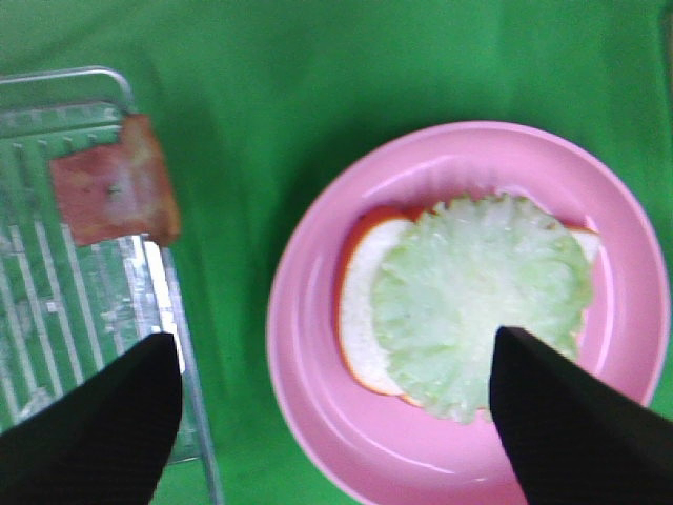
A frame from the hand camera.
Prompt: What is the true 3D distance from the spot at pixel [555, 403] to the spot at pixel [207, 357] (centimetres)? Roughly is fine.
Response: 21 centimetres

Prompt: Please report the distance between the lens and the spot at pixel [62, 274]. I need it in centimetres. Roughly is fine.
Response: 25 centimetres

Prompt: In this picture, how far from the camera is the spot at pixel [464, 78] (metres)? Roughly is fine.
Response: 0.27 metres

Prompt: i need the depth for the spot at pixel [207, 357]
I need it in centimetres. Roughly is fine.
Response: 27 centimetres

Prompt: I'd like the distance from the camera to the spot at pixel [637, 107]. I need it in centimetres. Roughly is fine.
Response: 29 centimetres

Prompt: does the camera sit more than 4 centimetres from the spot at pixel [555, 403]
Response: yes

